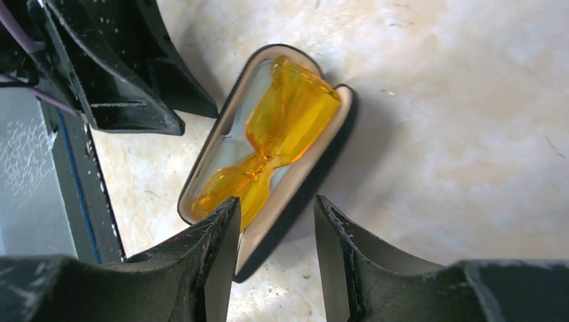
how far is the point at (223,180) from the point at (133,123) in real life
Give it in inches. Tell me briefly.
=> ~3.7 inches
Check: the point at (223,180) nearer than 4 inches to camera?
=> no
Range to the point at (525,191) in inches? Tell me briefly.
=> Approximately 6.0 inches.
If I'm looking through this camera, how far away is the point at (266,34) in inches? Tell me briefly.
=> The point at (266,34) sits about 9.4 inches away.
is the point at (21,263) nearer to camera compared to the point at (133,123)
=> yes
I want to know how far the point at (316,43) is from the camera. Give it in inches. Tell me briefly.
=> About 8.5 inches.
